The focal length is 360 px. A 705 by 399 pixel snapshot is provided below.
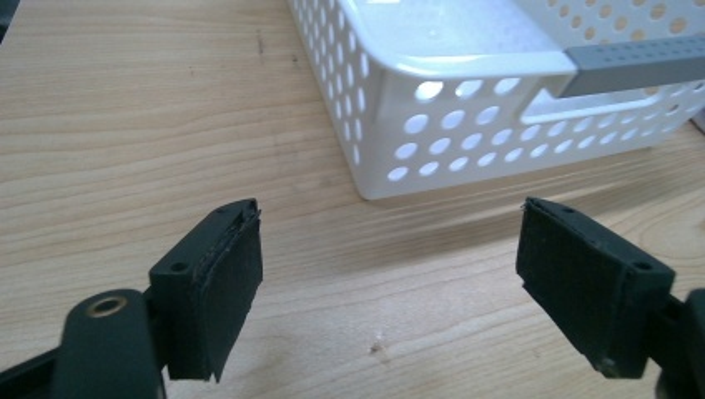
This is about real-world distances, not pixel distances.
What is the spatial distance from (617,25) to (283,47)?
0.218 m

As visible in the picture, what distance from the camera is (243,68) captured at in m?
0.224

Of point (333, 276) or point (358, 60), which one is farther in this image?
point (333, 276)

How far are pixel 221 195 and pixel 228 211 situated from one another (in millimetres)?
87

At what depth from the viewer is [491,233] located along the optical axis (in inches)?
6.82

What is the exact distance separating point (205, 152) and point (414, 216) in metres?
0.110

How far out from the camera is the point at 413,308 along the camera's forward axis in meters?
0.148

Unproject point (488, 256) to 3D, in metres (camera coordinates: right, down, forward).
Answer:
(0.062, 0.026, 0.165)

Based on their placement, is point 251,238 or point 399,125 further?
point 399,125

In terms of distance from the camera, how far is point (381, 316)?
5.69 inches

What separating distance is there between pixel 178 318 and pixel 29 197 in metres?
0.149

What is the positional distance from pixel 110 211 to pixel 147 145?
0.133ft

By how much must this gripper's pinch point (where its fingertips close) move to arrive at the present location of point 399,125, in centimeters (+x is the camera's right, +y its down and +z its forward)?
(0.7, -3.4, 1.7)

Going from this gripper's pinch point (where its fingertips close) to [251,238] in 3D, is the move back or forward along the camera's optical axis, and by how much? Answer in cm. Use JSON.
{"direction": "back", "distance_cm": 2.4}

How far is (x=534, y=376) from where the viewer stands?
13.7 centimetres

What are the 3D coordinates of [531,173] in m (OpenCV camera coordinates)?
(0.098, -0.014, 0.198)

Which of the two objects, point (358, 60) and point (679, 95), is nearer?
point (358, 60)

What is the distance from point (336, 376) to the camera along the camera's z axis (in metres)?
0.130

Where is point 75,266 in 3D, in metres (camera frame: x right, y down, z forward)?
(-0.111, 0.027, 0.144)

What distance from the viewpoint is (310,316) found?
142 millimetres

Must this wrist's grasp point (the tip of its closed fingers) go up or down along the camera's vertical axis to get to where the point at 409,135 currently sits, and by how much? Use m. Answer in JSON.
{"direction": "up", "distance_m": 0.032}

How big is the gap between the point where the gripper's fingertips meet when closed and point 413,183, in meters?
0.060

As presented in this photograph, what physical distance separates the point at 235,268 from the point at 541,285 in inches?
2.90

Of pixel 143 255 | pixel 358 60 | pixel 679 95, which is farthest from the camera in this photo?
pixel 679 95

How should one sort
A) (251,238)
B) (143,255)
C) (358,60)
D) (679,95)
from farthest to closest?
(679,95)
(143,255)
(358,60)
(251,238)

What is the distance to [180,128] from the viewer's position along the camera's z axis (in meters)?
0.191

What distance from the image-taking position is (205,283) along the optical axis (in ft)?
0.217
